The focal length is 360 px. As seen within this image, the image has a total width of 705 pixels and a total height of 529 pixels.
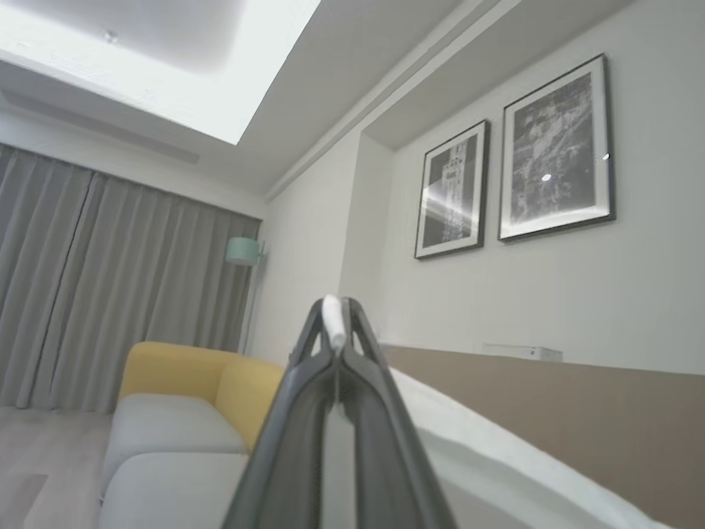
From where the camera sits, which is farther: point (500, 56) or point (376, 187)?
point (376, 187)

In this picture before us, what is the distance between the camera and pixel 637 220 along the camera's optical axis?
1100mm

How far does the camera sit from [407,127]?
2.125 meters

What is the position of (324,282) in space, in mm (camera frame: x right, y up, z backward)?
(-172, -109, -2156)

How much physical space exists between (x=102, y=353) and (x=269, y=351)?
1529mm

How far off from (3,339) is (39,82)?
1.969m

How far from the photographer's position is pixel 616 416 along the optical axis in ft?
2.555

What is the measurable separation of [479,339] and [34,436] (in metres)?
2.652

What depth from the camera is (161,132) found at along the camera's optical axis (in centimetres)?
293.4

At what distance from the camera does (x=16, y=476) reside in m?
1.487

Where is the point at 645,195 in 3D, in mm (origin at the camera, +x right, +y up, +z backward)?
(875, 205, -1096)

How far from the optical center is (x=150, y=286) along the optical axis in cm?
318.3

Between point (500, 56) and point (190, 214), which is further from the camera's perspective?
point (190, 214)

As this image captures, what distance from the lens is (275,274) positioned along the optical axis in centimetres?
301.9

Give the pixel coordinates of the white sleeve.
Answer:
(494, 448)

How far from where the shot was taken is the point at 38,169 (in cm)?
286.6

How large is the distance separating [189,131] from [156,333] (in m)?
1.794

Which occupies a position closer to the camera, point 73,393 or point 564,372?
point 564,372
